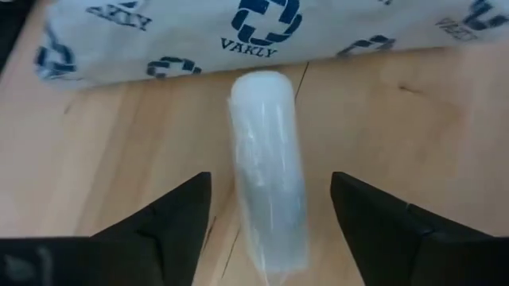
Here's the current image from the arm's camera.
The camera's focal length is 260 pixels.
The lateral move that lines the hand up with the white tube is 0.5 centimetres to the left.
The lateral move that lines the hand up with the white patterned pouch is 1.6 centimetres to the left.
